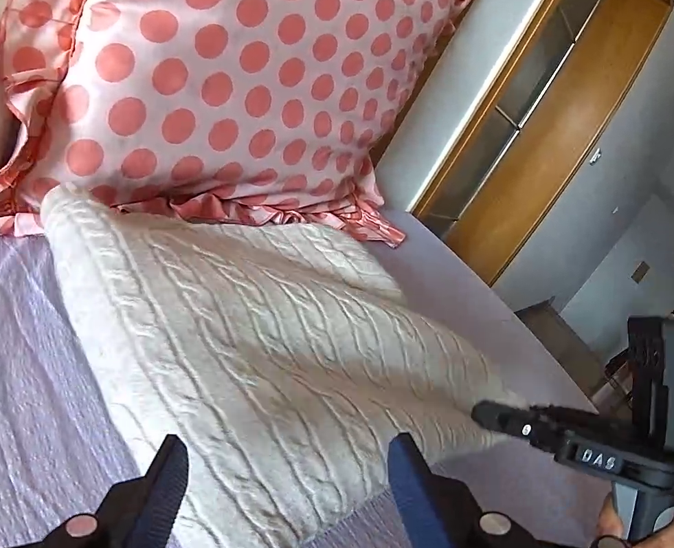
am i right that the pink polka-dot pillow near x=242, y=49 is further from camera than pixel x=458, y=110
nope
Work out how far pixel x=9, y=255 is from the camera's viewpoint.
about 21.4cm
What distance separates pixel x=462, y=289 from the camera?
about 57.8cm
